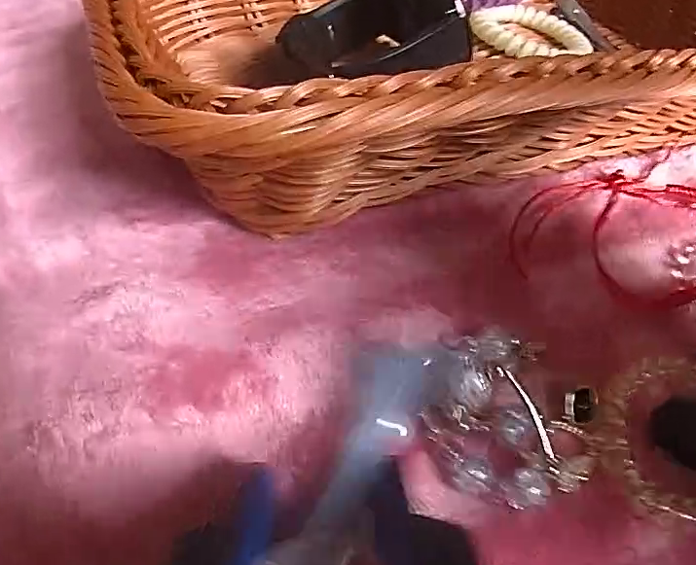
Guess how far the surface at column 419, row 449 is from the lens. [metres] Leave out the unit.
0.131
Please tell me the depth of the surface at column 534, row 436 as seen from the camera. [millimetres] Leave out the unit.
134
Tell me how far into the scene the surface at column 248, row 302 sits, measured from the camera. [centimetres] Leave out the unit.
15.8
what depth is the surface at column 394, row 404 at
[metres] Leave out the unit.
0.135
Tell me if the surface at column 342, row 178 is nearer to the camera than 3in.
no
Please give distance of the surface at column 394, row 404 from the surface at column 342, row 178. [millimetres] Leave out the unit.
58
